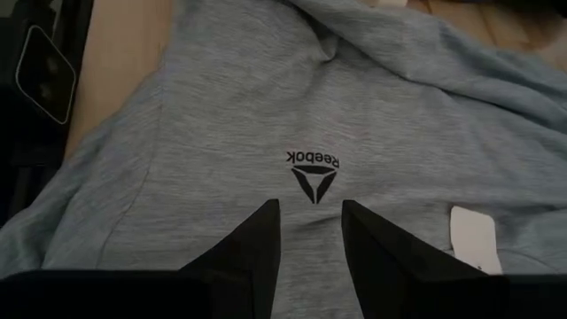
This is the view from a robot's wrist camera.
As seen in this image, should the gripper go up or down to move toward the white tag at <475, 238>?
Down

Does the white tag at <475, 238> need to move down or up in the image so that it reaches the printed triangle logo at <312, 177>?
Up

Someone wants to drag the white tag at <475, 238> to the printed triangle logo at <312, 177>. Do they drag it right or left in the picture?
Left

